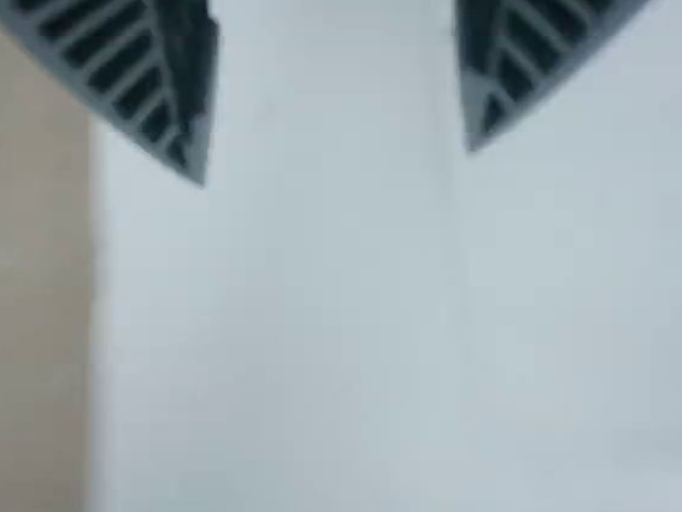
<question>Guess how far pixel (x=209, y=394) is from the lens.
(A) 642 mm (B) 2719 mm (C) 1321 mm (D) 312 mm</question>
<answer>(D) 312 mm</answer>
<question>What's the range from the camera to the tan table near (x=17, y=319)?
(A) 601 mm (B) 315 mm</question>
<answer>(B) 315 mm</answer>
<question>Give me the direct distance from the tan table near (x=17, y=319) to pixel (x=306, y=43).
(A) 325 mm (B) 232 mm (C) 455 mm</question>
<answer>(B) 232 mm</answer>
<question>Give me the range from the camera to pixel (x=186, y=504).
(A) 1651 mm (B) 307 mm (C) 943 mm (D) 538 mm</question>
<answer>(B) 307 mm</answer>
